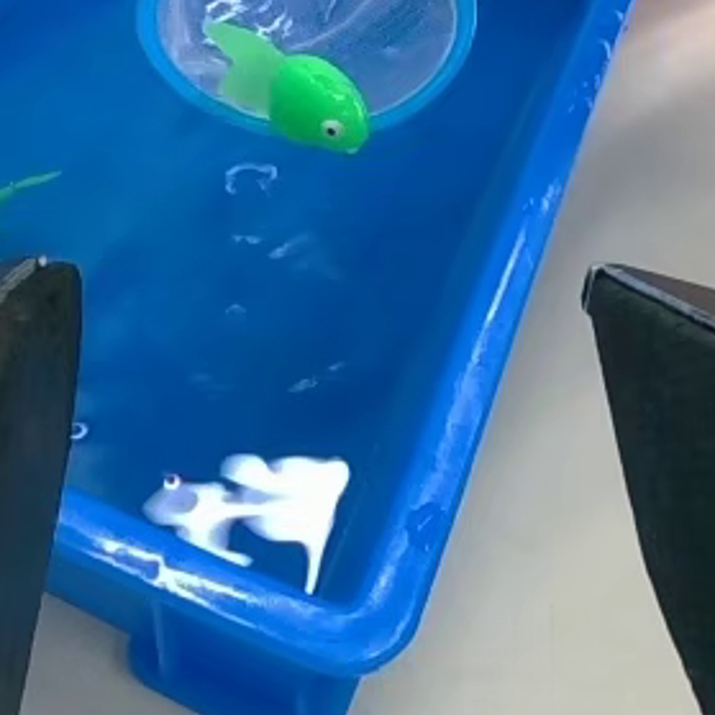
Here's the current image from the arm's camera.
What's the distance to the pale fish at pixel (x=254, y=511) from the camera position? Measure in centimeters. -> 20.5 cm
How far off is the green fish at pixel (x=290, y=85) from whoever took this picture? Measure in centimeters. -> 21.9 cm
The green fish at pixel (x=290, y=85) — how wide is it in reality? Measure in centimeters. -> 1.6 cm
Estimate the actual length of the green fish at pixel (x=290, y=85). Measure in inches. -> 1.4 in
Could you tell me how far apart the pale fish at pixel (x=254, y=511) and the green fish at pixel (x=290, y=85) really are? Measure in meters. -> 0.089 m
